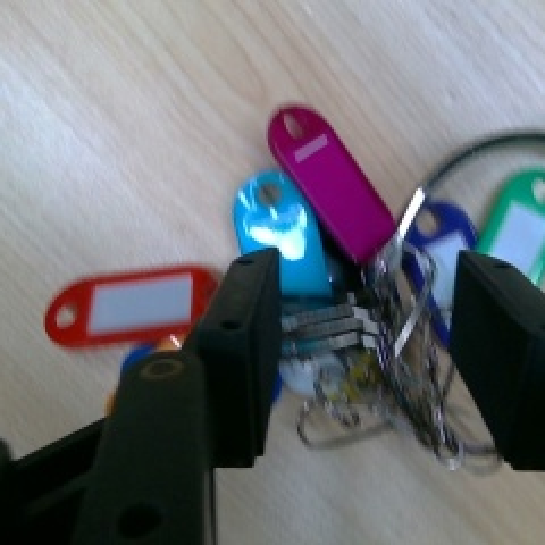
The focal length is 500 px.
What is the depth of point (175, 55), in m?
0.131
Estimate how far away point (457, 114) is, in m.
0.136
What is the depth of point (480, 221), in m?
0.142
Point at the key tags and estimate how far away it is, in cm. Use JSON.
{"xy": [330, 180], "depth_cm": 12.6}
